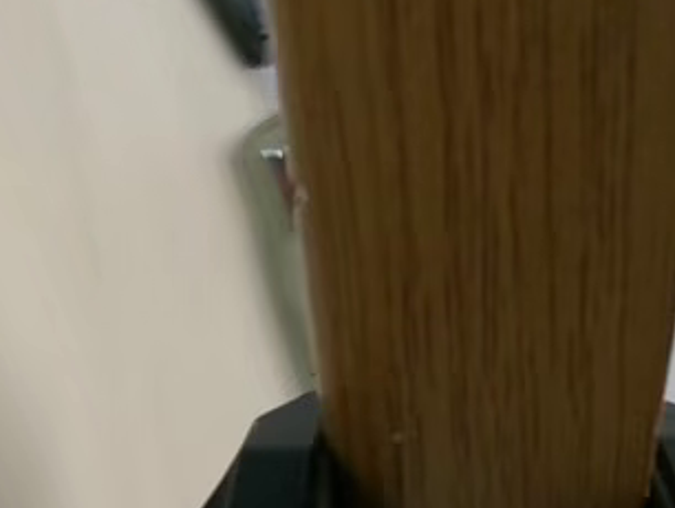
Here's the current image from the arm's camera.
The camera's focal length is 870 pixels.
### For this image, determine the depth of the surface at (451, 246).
6.4 cm

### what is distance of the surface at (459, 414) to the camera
6.9 cm

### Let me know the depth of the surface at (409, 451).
7.1 cm

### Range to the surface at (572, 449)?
6.8 cm

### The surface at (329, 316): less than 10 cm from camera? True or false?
true

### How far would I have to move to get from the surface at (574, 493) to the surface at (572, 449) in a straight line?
0.5 cm

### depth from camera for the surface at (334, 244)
6.6 cm

